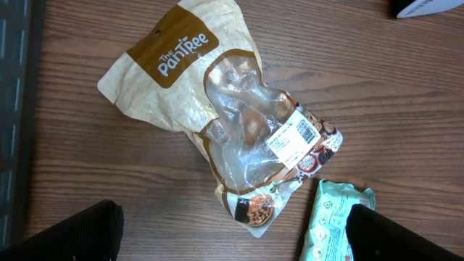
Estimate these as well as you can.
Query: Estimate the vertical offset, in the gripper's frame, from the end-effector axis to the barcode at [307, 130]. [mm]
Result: 31 mm down.
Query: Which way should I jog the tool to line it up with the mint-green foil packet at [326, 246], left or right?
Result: Right.
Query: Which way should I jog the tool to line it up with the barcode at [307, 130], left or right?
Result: Right.
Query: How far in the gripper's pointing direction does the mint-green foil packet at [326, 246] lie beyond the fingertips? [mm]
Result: 107 mm.
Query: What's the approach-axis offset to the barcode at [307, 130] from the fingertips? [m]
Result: 0.14 m.
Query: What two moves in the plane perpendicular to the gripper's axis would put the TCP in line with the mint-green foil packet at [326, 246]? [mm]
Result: 105 mm to the right; 159 mm down.
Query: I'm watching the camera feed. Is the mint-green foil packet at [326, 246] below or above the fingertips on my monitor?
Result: Below.
